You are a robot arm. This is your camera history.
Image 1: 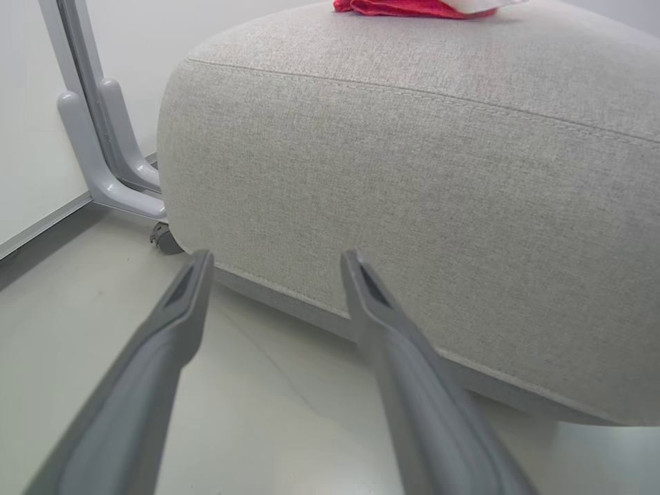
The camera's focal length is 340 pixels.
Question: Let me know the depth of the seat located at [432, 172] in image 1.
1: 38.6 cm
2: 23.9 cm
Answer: 2

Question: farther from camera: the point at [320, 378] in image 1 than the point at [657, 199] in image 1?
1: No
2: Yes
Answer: 2

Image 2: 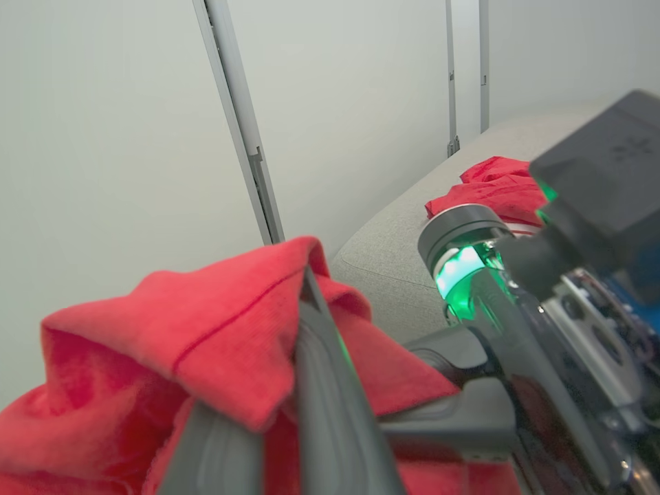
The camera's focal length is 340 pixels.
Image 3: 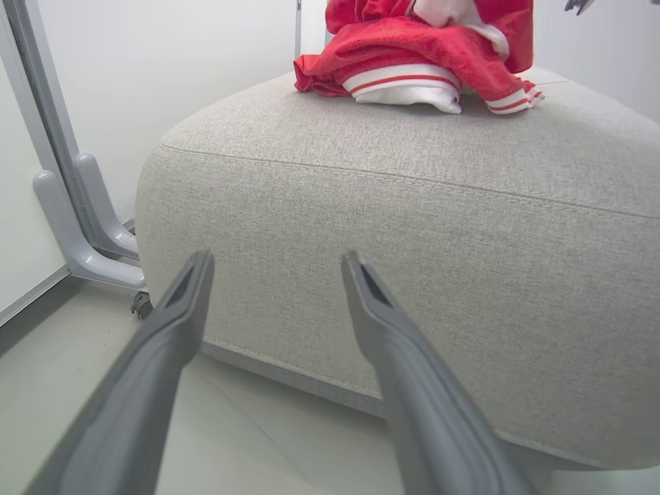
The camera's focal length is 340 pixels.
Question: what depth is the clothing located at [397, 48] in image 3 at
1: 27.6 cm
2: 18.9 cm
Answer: 1

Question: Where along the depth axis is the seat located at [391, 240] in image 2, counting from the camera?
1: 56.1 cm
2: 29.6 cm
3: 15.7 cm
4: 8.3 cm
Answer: 1

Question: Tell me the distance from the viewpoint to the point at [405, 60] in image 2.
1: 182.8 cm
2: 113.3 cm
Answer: 2

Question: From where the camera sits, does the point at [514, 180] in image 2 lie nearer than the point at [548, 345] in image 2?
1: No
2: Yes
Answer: 1

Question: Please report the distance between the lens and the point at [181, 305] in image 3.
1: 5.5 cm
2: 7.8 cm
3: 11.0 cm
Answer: 2

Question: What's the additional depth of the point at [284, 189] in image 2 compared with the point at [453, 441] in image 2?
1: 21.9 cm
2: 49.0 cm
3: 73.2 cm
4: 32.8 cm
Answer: 3

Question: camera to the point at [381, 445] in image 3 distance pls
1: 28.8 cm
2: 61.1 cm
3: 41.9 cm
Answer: 3

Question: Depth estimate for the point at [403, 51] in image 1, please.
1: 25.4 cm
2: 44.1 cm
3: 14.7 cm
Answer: 1

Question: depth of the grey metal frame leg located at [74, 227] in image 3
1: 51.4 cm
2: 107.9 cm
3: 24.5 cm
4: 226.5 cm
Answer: 1

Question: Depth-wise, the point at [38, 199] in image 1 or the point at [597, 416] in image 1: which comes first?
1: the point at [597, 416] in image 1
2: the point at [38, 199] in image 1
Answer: 1

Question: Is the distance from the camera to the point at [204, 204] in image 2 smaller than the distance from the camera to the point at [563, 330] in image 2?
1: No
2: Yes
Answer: 1

